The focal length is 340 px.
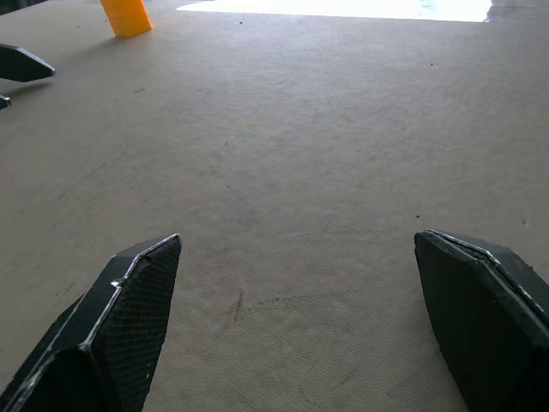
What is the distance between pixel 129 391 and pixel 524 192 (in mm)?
137

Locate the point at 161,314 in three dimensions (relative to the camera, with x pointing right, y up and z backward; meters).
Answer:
(-0.028, -0.027, -0.086)

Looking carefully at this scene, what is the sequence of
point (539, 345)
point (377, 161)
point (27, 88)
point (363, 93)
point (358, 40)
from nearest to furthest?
point (539, 345)
point (377, 161)
point (363, 93)
point (358, 40)
point (27, 88)

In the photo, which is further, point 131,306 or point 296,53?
point 296,53

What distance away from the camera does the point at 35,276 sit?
13.0 centimetres

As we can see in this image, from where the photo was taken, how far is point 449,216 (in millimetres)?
117

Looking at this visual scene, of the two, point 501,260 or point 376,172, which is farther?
point 376,172

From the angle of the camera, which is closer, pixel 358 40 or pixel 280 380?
pixel 280 380

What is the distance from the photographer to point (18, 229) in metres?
0.15

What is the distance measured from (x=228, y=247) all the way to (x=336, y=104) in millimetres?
110

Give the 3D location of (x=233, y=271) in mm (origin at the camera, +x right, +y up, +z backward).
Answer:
(-12, -22, -117)

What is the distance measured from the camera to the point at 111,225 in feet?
0.48

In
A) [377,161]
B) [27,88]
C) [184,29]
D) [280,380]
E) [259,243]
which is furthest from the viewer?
[184,29]

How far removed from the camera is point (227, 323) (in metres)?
0.10

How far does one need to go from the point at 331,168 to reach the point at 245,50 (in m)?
0.17

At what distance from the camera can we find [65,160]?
19.3 cm

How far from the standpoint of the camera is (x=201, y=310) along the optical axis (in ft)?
0.35

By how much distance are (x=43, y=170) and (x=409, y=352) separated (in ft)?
0.67

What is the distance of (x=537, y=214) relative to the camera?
11.1 centimetres

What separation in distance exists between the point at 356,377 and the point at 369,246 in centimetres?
4.3

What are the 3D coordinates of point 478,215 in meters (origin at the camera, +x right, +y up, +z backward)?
(0.072, -0.003, -0.115)

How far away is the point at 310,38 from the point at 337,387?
0.830 ft

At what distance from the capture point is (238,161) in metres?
0.16
